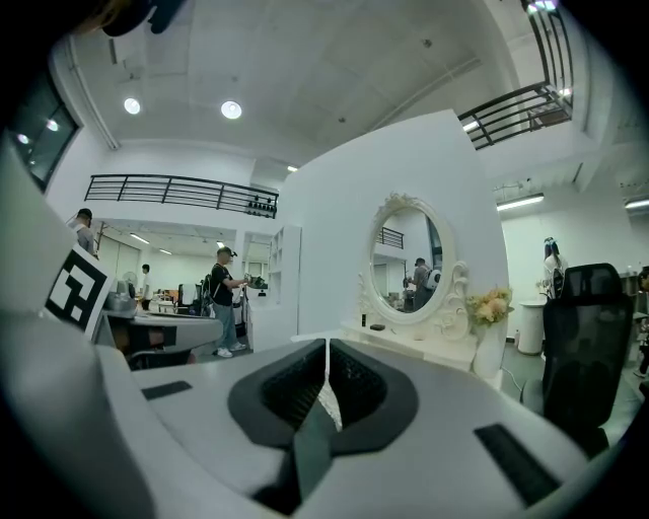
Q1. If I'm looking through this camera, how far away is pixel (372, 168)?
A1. Approx. 1011 mm

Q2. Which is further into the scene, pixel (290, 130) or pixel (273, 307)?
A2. Pixel (290, 130)

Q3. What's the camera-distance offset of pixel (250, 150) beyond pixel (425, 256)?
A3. Approx. 3089 mm

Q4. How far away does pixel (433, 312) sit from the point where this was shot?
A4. Approx. 565 mm

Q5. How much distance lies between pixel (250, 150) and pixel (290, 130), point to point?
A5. Approx. 1440 mm

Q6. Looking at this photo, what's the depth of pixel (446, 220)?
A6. Approx. 570 mm

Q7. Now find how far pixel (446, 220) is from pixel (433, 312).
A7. Approx. 412 mm

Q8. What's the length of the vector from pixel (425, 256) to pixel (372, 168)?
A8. Approx. 763 mm

